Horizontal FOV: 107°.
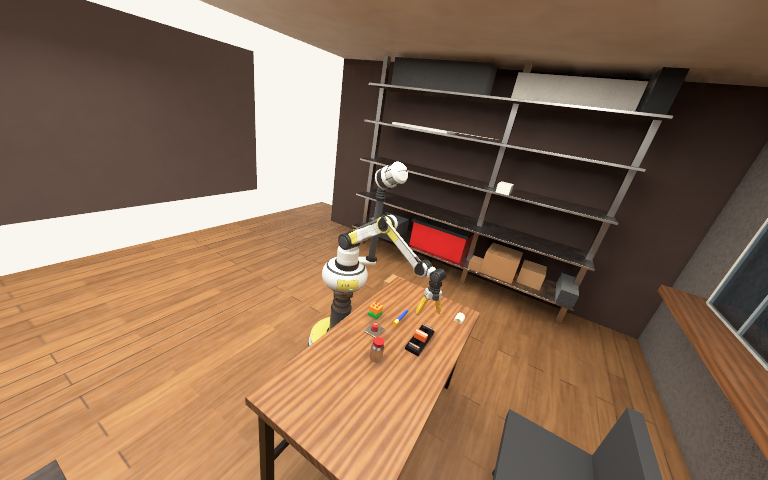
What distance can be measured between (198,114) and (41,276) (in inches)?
132.39

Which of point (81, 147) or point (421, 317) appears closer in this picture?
point (421, 317)

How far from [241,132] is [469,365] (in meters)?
5.865

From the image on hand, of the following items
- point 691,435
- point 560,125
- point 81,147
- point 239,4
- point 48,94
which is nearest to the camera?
point 691,435

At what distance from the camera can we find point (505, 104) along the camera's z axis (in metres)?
3.254

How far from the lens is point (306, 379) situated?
1360mm

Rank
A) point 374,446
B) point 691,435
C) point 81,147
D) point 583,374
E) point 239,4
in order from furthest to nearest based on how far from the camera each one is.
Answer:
point 81,147 > point 583,374 > point 239,4 > point 691,435 > point 374,446

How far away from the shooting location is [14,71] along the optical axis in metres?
3.252

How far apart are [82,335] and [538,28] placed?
4142 mm

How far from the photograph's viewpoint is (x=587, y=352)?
3.013 metres

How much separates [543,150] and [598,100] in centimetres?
59.9

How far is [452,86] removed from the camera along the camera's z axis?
3192mm

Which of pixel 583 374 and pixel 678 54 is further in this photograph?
pixel 583 374

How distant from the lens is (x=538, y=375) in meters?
2.612

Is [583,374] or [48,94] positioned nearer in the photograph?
[583,374]

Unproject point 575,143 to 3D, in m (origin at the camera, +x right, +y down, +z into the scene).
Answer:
(2.139, -1.078, 3.170)

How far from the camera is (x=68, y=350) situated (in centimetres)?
213.1

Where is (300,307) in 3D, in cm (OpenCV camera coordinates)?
(-87.6, 70.8, 297.7)

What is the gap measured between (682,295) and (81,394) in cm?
458.0

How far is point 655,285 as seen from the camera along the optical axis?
10.320 feet

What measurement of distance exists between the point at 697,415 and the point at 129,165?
23.372 ft

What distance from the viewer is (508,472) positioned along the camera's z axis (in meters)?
1.333

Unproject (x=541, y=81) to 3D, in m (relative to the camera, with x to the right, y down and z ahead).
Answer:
(1.536, -1.546, 2.769)
